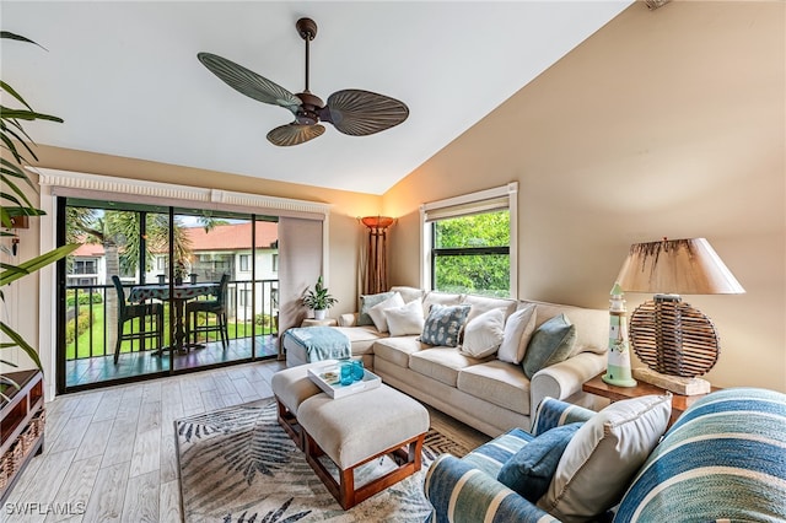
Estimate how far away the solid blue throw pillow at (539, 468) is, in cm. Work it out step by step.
Edge pixels: (581, 422), (528, 501)
Actual size ≈ 31.0 cm
Apparent size = √((581 - 528)² + (501 - 422)²) = 95 px
Focal length ≈ 320 px
Distance = focal length × actual size / apparent size = 320 × 31.0 / 95 = 104.4 cm
